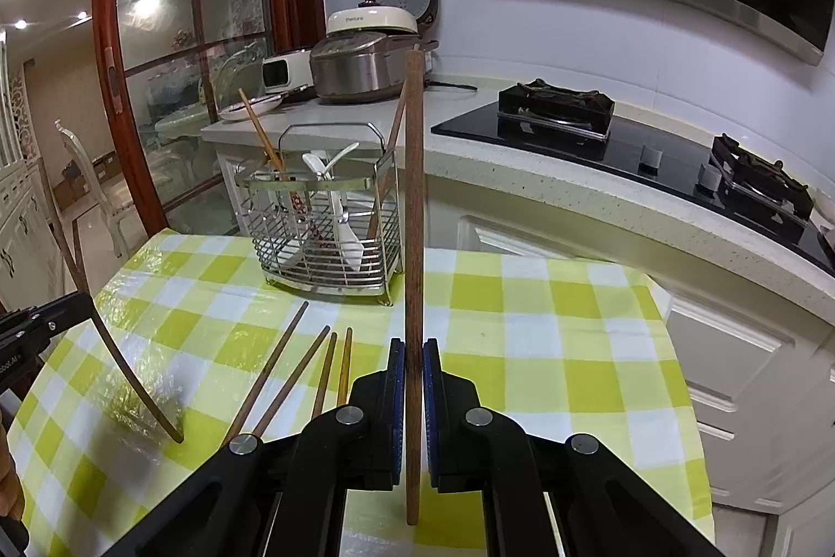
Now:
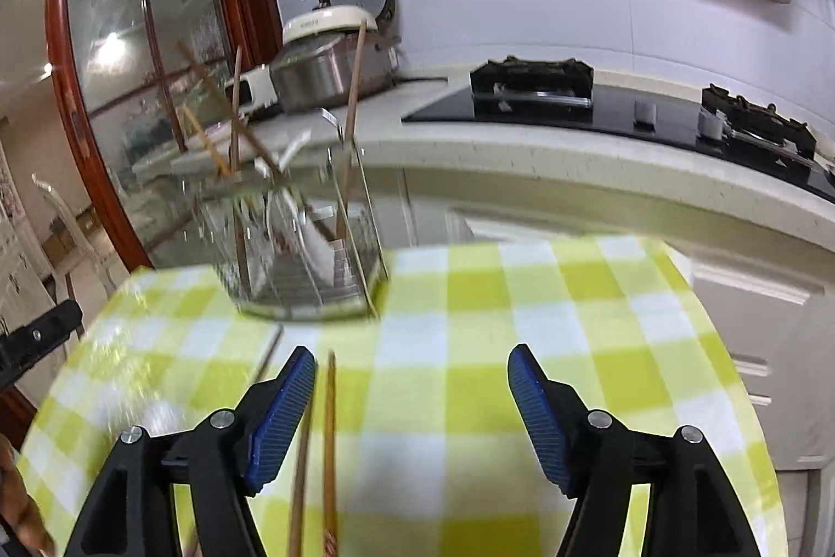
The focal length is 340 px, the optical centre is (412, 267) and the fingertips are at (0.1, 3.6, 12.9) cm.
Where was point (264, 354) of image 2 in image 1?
[288, 324]
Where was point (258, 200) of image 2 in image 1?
[303, 194]
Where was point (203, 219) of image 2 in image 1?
[241, 198]
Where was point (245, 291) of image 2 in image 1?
[277, 266]
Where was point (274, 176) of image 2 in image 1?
[324, 180]
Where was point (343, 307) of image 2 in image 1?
[362, 289]
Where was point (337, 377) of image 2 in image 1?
[352, 350]
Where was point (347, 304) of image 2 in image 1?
[366, 288]
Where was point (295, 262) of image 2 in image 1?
[326, 248]
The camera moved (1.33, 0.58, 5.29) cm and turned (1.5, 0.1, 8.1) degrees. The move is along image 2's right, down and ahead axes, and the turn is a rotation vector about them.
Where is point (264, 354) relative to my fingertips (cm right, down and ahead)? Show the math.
In image 1: (288, 324)
Lens distortion: too large to triangulate
Estimated depth ≈ 27.9 cm
Right of the camera ≈ -13.4 cm
Down from the camera ≈ 7.8 cm
Offset = (right, down, depth) − fingertips = (-13.4, 7.8, 27.9) − (0.1, 3.6, 12.9) = (-13.5, 4.2, 15.0) cm
Between the fingers? no
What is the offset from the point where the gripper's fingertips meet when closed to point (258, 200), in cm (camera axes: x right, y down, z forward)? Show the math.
In image 1: (303, 194)
Lens distortion: too large to triangulate
Estimated depth ≈ 21.8 cm
Right of the camera ≈ -10.9 cm
Down from the camera ≈ -4.7 cm
Offset = (right, down, depth) − fingertips = (-10.9, -4.7, 21.8) − (0.1, 3.6, 12.9) = (-11.0, -8.3, 8.9) cm
Between the fingers? no
